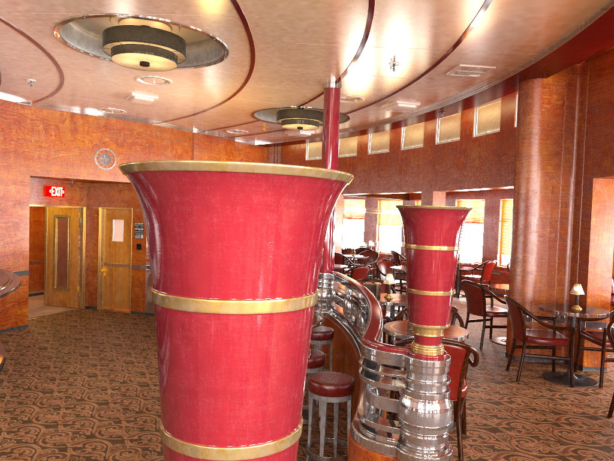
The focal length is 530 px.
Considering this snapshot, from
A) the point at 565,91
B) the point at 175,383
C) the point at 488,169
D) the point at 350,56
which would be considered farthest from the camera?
the point at 488,169

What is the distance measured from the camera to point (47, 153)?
8692 millimetres

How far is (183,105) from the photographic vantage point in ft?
27.3

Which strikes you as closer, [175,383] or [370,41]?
[175,383]

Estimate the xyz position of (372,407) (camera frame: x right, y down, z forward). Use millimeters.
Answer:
(381, 986, 3088)

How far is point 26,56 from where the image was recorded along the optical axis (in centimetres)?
585

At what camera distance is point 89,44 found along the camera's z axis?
18.5ft

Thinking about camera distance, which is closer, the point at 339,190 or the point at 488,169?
the point at 339,190

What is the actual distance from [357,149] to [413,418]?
889cm

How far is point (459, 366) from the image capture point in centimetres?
340

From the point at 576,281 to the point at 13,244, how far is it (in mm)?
7954

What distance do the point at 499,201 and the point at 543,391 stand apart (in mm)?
7010

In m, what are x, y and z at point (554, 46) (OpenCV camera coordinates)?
(2.28, -1.76, 4.90)

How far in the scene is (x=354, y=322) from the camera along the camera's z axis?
561cm

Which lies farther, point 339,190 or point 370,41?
point 370,41

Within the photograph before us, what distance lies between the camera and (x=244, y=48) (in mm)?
5315

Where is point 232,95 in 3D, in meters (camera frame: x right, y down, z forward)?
(-1.05, -1.99, 7.45)

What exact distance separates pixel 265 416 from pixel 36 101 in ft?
29.3

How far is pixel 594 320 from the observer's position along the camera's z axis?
5604 mm

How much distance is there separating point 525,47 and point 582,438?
3.44 m

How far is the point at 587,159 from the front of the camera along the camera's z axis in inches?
225

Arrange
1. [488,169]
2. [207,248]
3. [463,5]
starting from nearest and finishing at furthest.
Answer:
[207,248] < [463,5] < [488,169]

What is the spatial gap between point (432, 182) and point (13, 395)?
6841 mm
